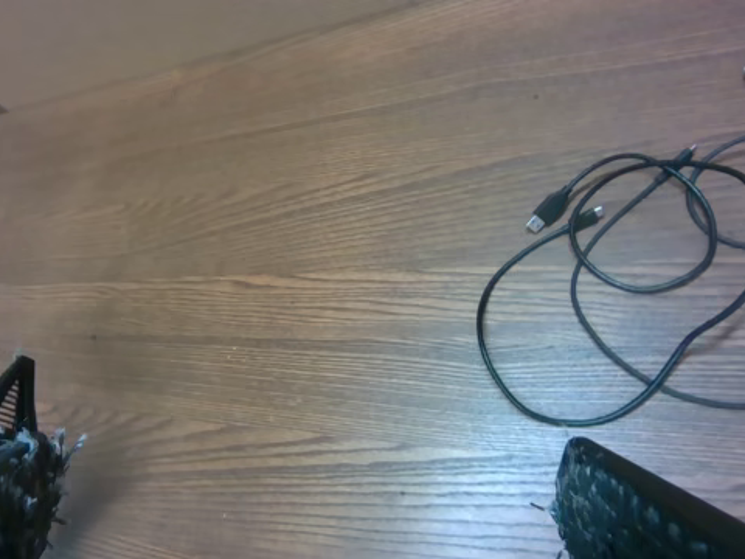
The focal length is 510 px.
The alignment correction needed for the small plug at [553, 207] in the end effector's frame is 214 mm to the right and 61 mm down.
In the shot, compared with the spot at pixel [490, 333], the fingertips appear lower.
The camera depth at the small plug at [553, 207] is 456 mm.
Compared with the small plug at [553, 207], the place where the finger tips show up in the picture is lower.
